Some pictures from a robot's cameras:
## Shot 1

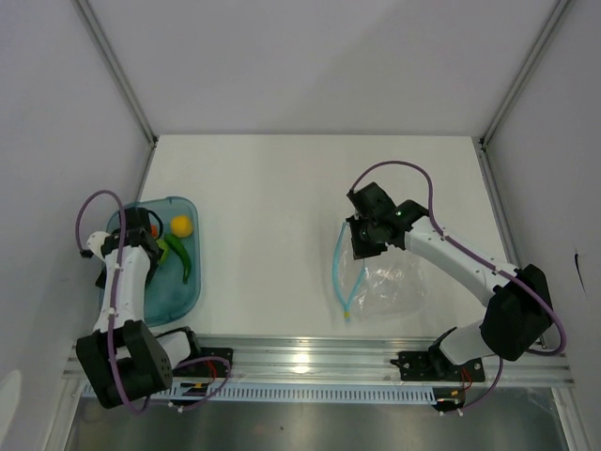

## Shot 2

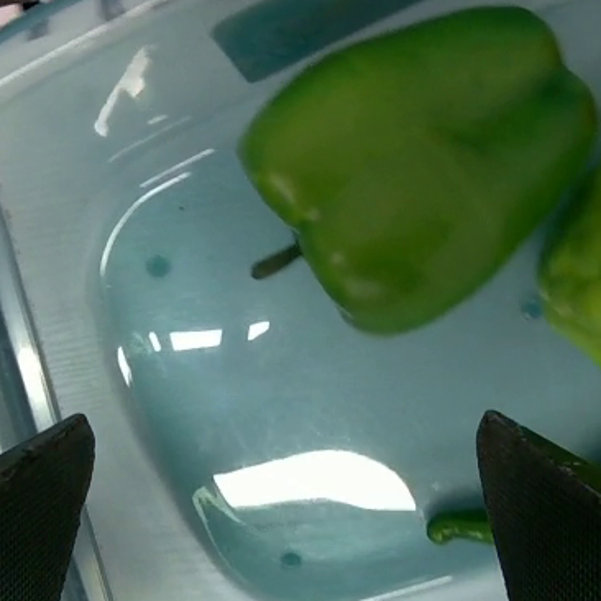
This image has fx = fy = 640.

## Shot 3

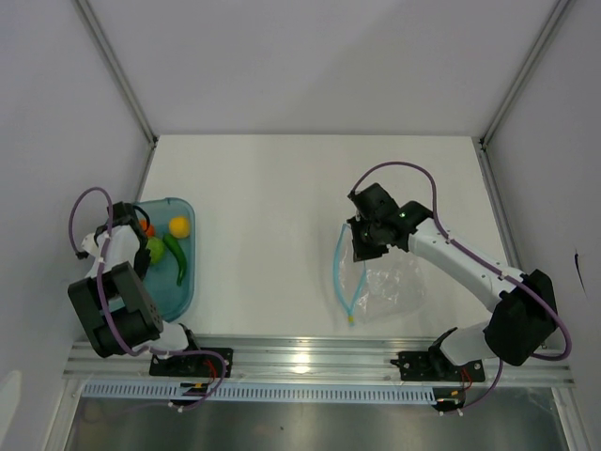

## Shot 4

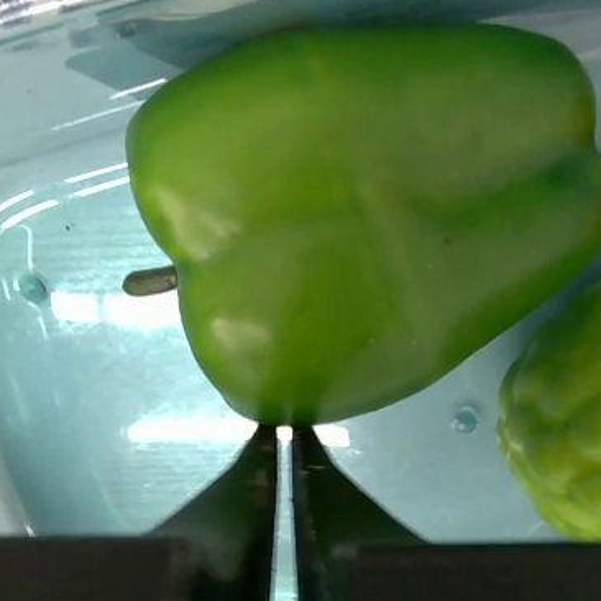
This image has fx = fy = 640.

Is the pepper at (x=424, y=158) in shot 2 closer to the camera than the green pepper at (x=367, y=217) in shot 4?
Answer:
no
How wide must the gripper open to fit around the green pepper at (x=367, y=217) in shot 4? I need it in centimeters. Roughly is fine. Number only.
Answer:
9
